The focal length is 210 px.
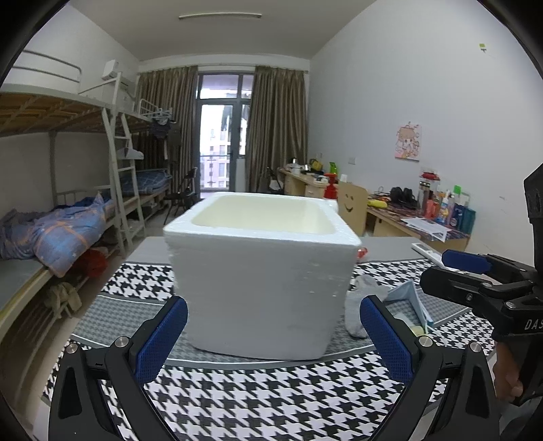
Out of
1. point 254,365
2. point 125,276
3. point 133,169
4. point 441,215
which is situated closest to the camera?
point 254,365

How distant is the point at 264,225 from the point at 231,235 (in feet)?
0.55

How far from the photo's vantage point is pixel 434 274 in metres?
0.10

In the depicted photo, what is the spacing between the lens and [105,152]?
2.33 m

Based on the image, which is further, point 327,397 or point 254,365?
point 254,365

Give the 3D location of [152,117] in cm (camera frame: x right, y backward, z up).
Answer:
(-166.1, -219.3, 164.6)

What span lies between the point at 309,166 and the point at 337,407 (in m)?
3.28

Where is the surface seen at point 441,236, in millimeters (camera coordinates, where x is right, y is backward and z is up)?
(766, -728, -3)

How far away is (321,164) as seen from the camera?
307.8 cm

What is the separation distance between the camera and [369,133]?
186.3cm

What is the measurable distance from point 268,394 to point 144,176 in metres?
3.68

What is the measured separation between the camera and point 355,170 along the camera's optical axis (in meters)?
2.22

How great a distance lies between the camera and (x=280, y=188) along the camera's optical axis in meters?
3.28

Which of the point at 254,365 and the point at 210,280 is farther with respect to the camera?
the point at 254,365

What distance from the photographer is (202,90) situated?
3.19m

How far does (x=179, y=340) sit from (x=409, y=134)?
6.326ft

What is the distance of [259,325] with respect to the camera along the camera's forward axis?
0.21 meters
